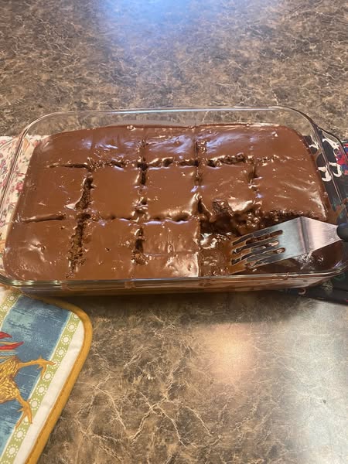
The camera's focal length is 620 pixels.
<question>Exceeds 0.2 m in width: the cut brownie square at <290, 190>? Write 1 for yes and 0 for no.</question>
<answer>0</answer>
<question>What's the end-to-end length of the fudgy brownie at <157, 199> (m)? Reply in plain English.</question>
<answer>Looks like 0.304 m.</answer>
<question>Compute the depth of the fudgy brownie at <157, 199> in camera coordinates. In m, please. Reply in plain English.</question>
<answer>Roughly 0.600 m from the viewpoint.</answer>
